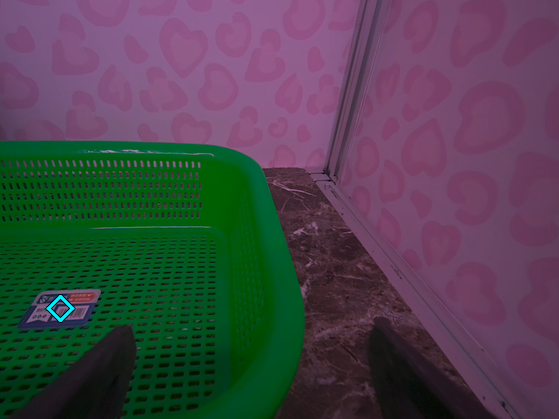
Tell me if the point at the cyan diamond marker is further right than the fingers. nope
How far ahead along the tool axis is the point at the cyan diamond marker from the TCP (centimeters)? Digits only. 9.2
